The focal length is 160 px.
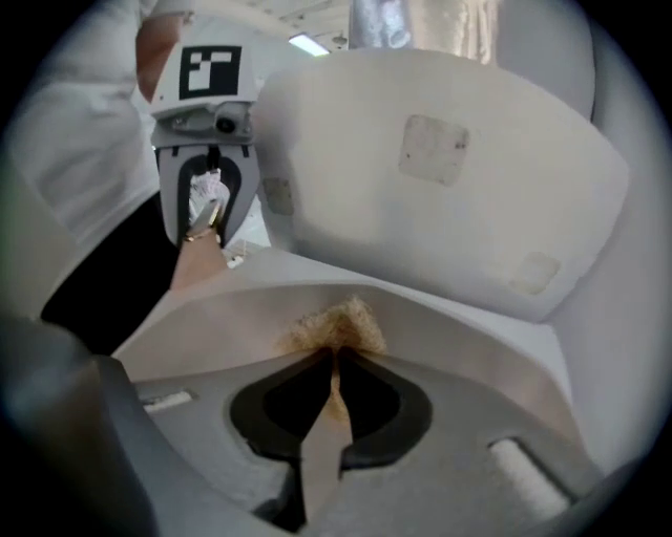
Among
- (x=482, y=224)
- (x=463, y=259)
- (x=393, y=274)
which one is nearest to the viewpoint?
(x=482, y=224)

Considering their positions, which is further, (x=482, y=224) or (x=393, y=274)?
(x=393, y=274)

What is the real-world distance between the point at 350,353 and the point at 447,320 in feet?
0.375

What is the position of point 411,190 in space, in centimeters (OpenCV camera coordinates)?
(7.7, -8.3, 14.8)

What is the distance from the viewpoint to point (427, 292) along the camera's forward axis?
21.2cm

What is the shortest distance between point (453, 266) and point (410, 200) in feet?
0.326

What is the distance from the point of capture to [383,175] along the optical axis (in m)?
0.152

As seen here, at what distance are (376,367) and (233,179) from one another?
0.727 ft

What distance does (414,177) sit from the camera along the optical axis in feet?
0.456

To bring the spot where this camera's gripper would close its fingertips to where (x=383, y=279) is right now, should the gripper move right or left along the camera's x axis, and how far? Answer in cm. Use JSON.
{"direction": "right", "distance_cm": 7.7}

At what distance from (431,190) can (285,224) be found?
222 millimetres

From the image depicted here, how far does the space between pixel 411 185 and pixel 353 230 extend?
0.092 metres

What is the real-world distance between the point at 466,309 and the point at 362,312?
0.127 meters

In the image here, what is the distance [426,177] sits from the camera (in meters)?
0.133

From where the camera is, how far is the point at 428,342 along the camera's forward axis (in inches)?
5.26

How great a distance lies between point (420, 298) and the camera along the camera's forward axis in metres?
0.158

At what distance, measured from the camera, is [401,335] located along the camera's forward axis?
143 millimetres

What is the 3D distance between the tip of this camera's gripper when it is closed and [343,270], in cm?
9.5

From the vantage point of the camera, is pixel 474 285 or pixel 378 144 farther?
pixel 474 285

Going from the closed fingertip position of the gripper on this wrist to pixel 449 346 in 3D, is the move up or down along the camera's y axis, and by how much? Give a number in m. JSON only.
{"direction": "down", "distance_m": 0.023}

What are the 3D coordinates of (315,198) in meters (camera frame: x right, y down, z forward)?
(-0.031, -0.096, 0.205)

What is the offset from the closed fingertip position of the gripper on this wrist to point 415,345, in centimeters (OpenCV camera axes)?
(8.1, 2.1, 2.8)

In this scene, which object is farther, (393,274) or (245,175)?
(393,274)

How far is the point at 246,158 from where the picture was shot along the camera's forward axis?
13.6 cm

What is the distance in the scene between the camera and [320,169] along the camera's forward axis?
176 millimetres

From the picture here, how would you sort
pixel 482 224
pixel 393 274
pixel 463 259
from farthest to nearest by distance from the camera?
1. pixel 393 274
2. pixel 463 259
3. pixel 482 224

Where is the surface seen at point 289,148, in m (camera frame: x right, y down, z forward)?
(-0.063, -0.157, 0.172)
